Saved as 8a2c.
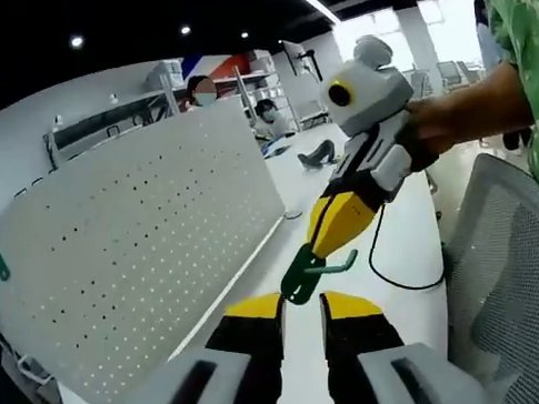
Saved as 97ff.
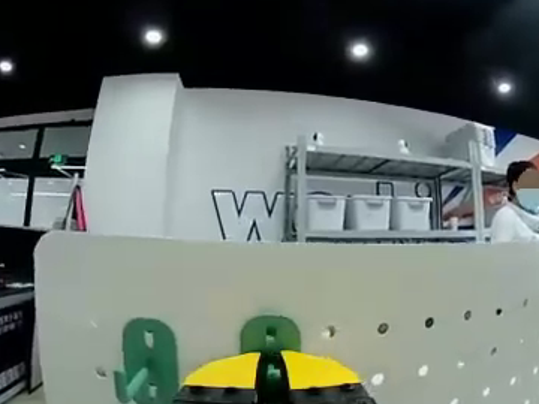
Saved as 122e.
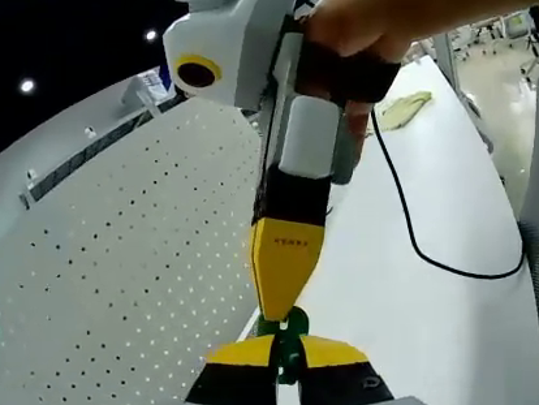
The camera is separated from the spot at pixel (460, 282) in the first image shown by 23.7cm.
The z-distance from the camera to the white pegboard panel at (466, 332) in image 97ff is 13.2cm.
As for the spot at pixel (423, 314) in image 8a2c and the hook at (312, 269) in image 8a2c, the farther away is the spot at pixel (423, 314) in image 8a2c.
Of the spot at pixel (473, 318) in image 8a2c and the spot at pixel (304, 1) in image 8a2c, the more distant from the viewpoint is the spot at pixel (304, 1) in image 8a2c.
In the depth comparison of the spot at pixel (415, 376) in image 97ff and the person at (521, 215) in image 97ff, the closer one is the spot at pixel (415, 376) in image 97ff.
